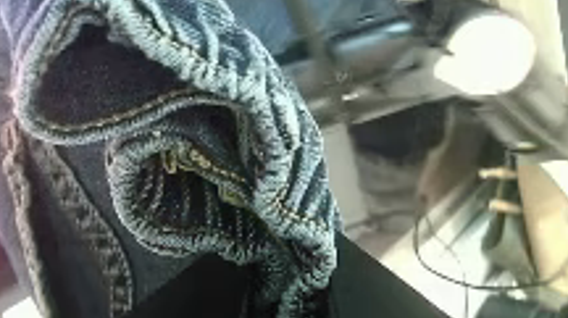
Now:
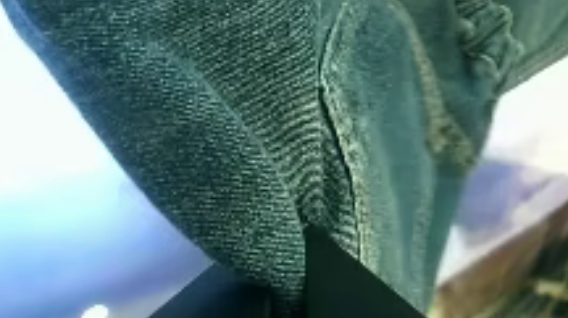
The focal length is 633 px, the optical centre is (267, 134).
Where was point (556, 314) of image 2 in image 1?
[508, 188]
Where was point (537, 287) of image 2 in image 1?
[483, 171]
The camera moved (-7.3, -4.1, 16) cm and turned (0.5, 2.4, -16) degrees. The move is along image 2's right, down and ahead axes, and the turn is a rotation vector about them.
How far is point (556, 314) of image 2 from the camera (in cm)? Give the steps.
Match in image 1: (508, 188)
Lens distortion: small
Without the rotation = (508, 188) rotated by (-0.5, -2.4, 16) degrees = (454, 253)
Shift in x = 454 - 556 = -102 px
Pixels from centre = 454 - 267 = 187 px
Depth = (focal length × move right - pixels from centre × move ahead) / shift = (633 × (-7.3) - 187 × 16) / (-102) = (-4620.9 - 2992) / (-102) = -7612.9 / (-102) = 74.6 cm
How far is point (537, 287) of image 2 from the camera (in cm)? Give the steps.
Match in image 1: (483, 171)
Lens distortion: small
Without the rotation = (483, 171) rotated by (-0.5, -2.4, 16) degrees = (435, 230)
Shift in x = 435 - 537 = -102 px
Pixels from centre = 435 - 267 = 168 px
Depth = (focal length × move right - pixels from centre × move ahead) / shift = (633 × (-7.3) - 168 × 16) / (-102) = (-4620.9 - 2688) / (-102) = -7308.9 / (-102) = 71.7 cm
